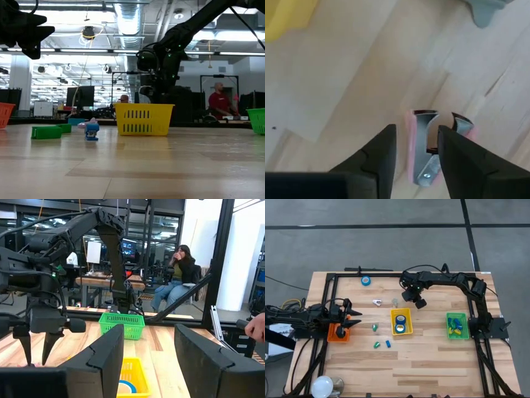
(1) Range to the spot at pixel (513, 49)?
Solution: approximately 13.6cm
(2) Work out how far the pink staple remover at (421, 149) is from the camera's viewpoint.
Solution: approximately 13.3cm
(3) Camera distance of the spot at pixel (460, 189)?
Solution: approximately 7.6cm
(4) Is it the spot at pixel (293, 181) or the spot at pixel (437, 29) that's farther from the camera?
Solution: the spot at pixel (437, 29)
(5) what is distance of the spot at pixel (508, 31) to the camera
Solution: approximately 13.4cm
